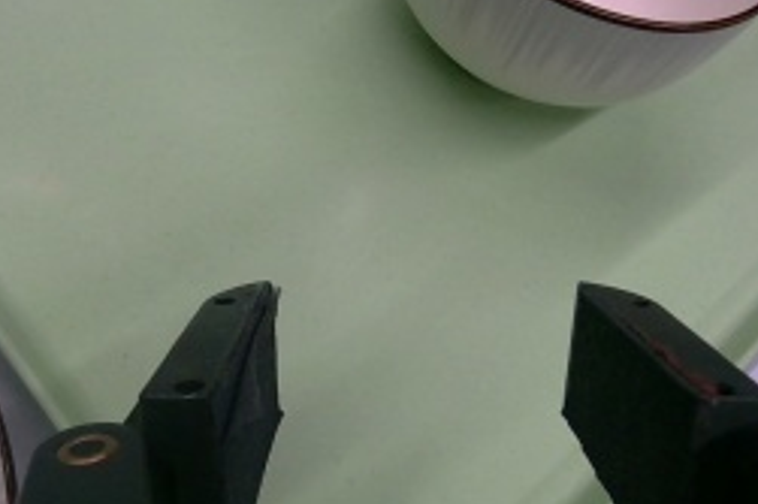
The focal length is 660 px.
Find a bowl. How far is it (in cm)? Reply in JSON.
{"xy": [578, 22], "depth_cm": 15.2}
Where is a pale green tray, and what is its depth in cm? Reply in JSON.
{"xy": [161, 122], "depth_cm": 18.9}
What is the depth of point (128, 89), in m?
0.191
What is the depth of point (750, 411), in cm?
7.2
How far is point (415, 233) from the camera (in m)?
0.196
